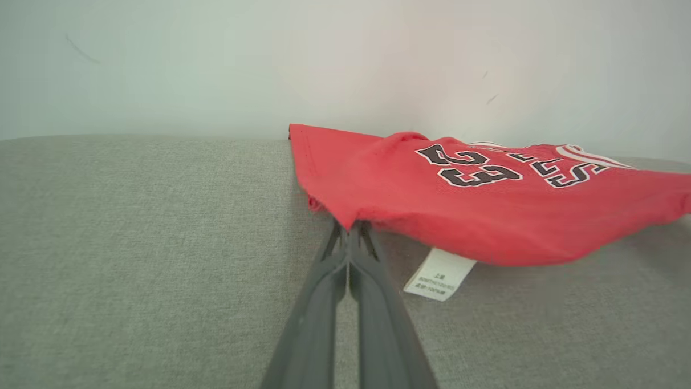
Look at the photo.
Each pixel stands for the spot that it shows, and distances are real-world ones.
distance between point 618,104 and point 88,218 - 76 cm.
distance between point 149,191 and point 248,49 - 23 cm.
distance between point 434,327 and point 632,280 - 17 cm.
